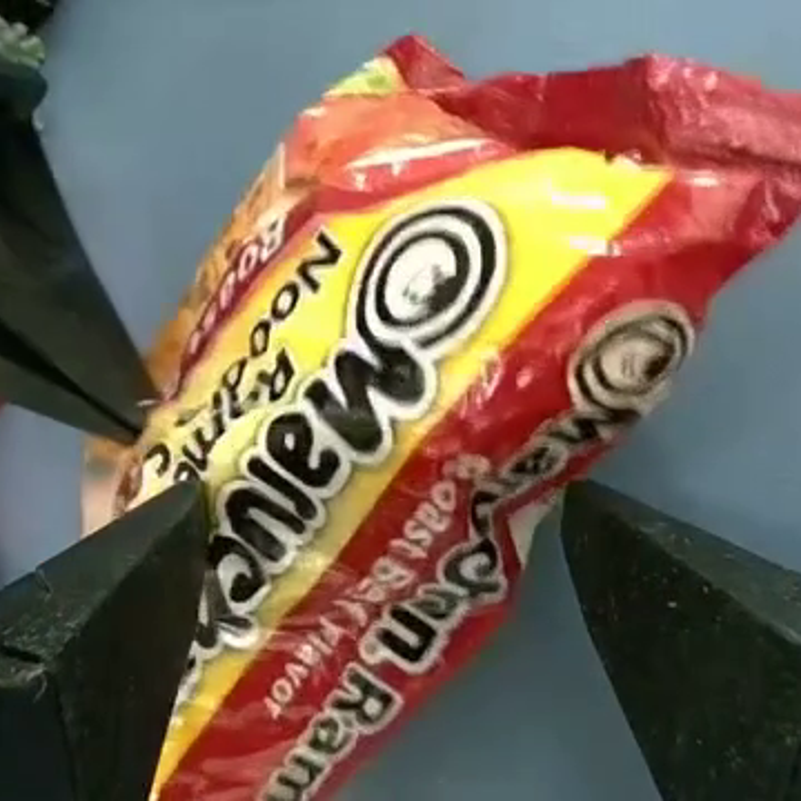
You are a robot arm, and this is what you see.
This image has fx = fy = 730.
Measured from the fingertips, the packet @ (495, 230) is 0.044 metres away.
